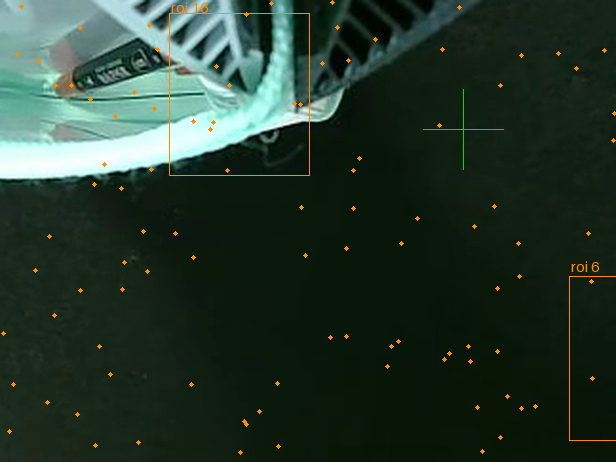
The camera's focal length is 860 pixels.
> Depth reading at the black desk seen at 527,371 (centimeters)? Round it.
Roughly 25 centimeters.
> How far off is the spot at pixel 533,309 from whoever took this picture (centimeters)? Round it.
Roughly 25 centimeters.
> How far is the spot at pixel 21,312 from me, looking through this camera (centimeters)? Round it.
Roughly 27 centimeters.
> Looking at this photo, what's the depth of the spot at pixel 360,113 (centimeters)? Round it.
Roughly 25 centimeters.
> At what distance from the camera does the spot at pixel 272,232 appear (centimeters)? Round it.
Roughly 26 centimeters.
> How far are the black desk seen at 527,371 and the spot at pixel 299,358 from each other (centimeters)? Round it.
Roughly 6 centimeters.
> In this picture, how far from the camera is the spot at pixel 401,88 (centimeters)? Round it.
Roughly 25 centimeters.
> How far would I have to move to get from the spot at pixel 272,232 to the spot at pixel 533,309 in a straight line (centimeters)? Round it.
Roughly 8 centimeters.
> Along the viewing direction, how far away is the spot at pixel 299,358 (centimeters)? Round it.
Roughly 26 centimeters.
